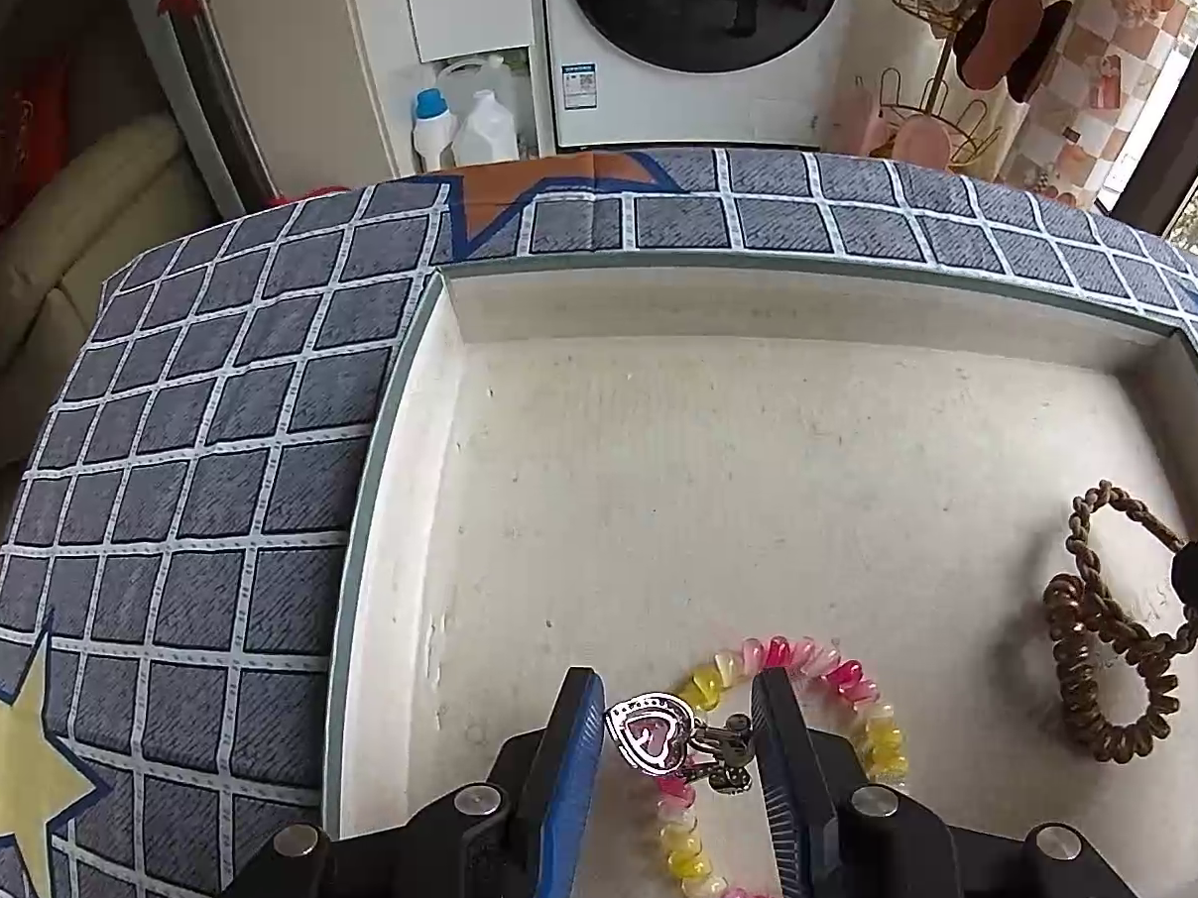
To remove the part of the big tray at 395,446 from the shot by discarding one half, left or right, which half goes? Answer: left
Were the photo reflected across its vertical midline, where would the big tray at 395,446 end up, right or left? Answer: right
